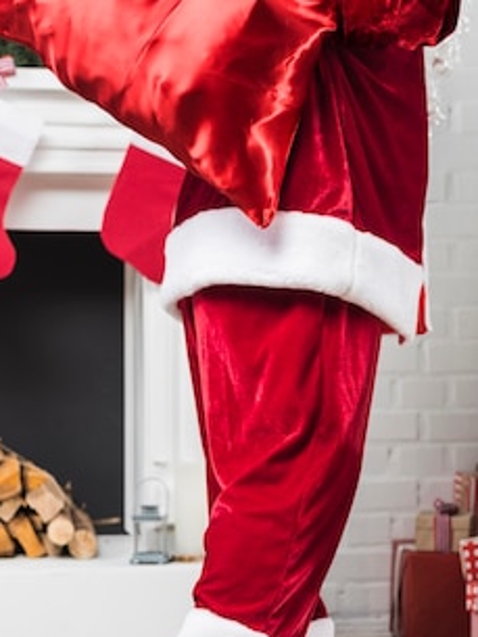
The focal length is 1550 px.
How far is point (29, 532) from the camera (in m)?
3.26
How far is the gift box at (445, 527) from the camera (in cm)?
363.0
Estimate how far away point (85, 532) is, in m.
3.26
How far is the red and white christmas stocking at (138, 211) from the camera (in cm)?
326.0
